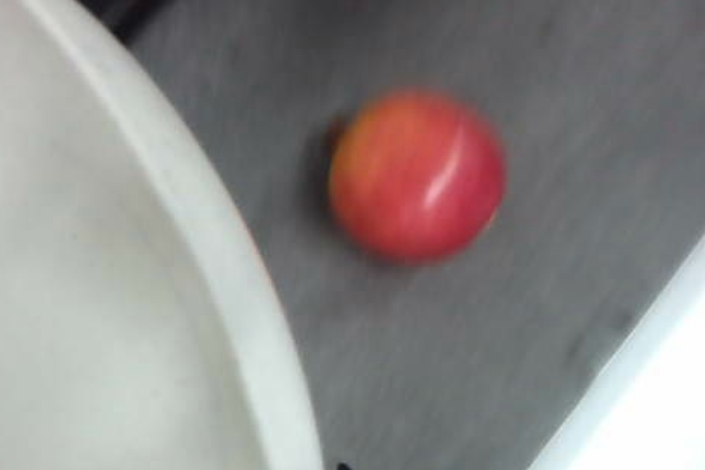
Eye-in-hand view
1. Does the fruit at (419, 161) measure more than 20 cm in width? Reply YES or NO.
NO
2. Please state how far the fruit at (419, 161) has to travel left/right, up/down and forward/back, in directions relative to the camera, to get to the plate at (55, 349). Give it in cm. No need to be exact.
left 11 cm, then down 8 cm, then back 13 cm
